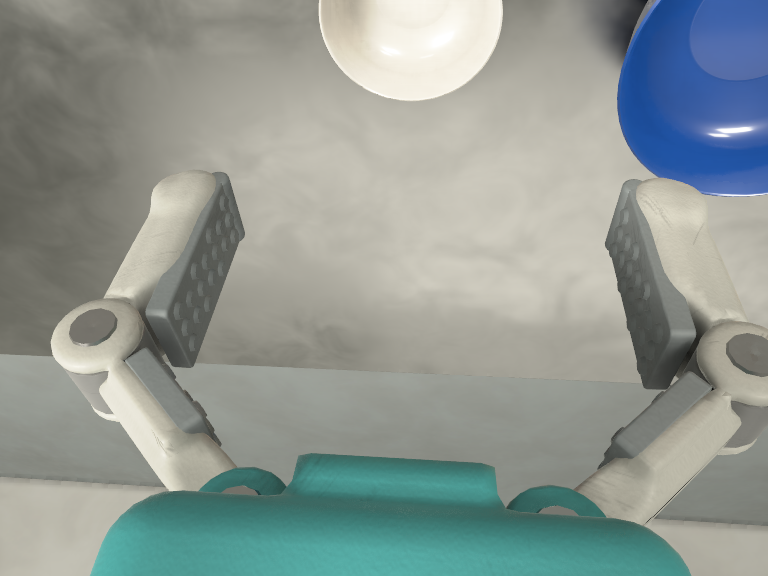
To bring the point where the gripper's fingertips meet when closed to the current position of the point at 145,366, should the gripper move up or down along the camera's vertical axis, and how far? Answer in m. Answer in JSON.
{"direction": "down", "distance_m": 0.027}

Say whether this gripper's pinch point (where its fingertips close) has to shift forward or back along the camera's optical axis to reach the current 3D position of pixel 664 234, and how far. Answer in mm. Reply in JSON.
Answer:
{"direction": "back", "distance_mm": 20}

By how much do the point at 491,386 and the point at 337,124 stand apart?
191.8 cm

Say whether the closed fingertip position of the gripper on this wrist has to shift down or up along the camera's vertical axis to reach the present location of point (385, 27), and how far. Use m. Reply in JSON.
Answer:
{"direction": "up", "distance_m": 0.158}

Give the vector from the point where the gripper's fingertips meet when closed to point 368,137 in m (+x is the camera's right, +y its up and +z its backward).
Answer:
(-0.019, 0.103, -0.381)

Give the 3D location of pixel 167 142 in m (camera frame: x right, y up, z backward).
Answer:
(-0.178, 0.120, -0.520)

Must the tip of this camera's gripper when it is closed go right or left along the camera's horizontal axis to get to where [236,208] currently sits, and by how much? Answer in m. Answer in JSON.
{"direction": "left", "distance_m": 0.035}

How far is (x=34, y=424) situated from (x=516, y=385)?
7.039ft

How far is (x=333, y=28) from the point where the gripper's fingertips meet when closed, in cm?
31.8

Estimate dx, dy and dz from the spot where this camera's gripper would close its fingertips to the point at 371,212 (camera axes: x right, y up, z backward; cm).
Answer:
(-1.8, 5.1, -44.1)

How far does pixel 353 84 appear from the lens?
46.6cm

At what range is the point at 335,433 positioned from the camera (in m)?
2.670

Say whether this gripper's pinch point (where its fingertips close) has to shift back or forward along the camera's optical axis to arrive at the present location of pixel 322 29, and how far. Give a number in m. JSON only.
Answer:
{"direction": "forward", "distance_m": 0.269}

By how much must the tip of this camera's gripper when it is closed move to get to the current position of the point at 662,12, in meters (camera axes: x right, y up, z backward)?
(0.165, 0.154, -0.271)

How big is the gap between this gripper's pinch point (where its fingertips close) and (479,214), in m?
0.441

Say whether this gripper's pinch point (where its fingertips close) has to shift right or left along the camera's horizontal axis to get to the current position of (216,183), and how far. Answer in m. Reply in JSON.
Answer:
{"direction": "left", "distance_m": 0.037}

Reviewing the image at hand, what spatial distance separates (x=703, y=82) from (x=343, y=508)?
1.512ft

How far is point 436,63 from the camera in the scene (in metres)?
0.426

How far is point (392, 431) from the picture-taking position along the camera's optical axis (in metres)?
2.615

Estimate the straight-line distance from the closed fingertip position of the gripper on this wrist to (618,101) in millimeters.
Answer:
315
